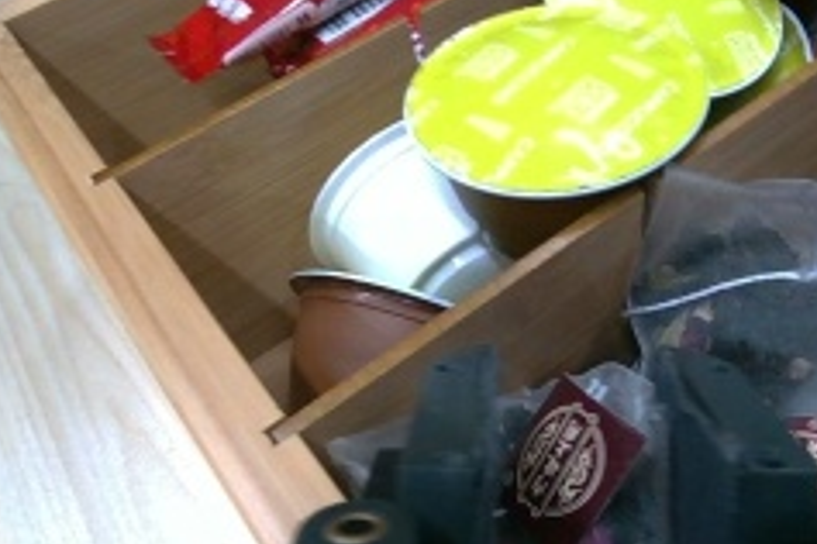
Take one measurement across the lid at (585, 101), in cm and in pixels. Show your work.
Physical span ≈ 5.2 cm
Edge pixels: (408, 101), (708, 101)
Span in the image = 708 − 408 = 300 px
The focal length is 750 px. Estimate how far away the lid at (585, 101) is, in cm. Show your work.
Depth = focal length × physical span / span in the image = 750 × 5.2 / 300 = 13.0 cm
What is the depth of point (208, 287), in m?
0.16
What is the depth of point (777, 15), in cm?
16.2
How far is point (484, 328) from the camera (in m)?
0.12
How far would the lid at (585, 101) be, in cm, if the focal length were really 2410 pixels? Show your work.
Depth = focal length × physical span / span in the image = 2410 × 5.2 / 300 = 41.8 cm
